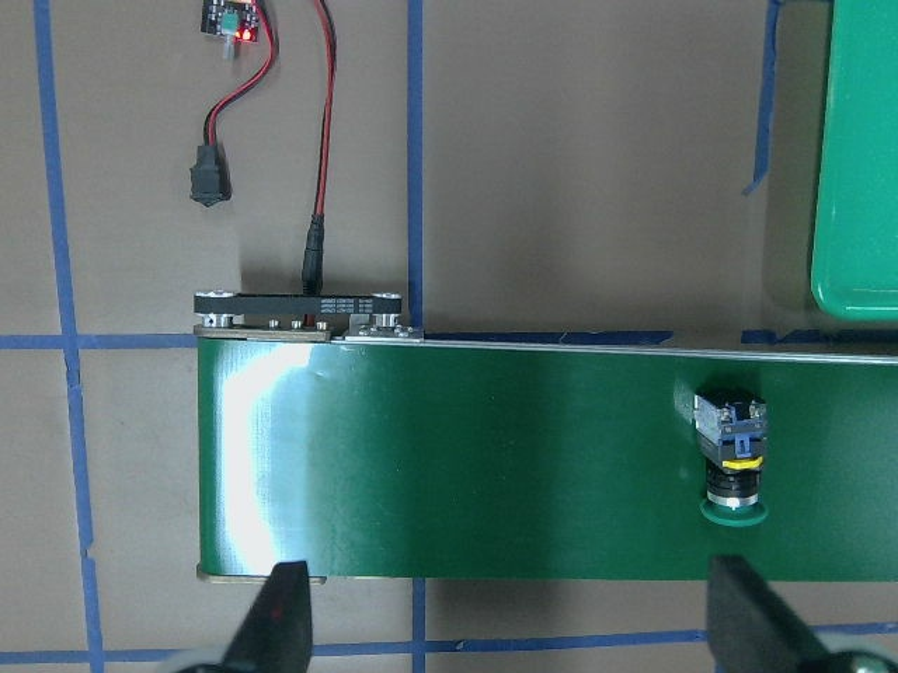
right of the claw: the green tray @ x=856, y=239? yep
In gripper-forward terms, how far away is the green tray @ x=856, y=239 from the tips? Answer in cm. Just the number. 32.3
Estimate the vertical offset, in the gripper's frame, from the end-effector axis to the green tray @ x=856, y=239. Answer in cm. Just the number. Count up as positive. 9.4
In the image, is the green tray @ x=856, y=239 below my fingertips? nope
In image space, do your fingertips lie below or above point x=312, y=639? above
